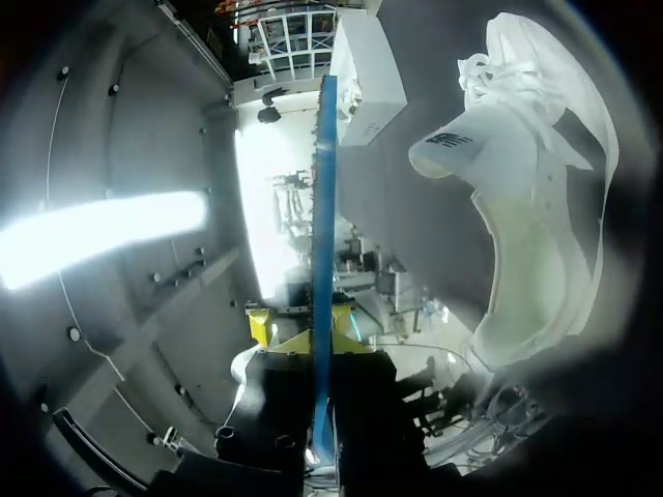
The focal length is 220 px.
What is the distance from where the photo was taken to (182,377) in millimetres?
2061

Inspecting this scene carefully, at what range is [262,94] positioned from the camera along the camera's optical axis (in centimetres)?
386.3

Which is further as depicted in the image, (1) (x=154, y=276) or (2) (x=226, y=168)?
(2) (x=226, y=168)

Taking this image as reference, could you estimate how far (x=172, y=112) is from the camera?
2.315 metres

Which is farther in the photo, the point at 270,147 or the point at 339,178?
the point at 270,147

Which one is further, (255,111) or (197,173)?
(255,111)

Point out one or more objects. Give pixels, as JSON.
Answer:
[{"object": "insole", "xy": [323, 250]}, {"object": "shoe", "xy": [527, 208]}]

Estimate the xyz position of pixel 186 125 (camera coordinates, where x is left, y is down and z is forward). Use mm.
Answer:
(2418, -2212, 2828)

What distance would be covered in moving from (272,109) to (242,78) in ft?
4.241

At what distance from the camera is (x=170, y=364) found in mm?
1908

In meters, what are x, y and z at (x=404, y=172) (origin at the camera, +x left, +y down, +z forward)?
(-0.188, -0.184, 0.465)

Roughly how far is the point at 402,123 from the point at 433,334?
202.7 centimetres

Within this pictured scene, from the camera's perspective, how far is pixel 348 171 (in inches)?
45.66

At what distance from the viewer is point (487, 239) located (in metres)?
0.229

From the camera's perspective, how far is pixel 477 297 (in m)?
0.262

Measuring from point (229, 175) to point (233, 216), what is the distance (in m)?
0.905

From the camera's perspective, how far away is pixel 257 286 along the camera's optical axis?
15.328 feet

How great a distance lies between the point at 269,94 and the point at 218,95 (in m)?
1.187
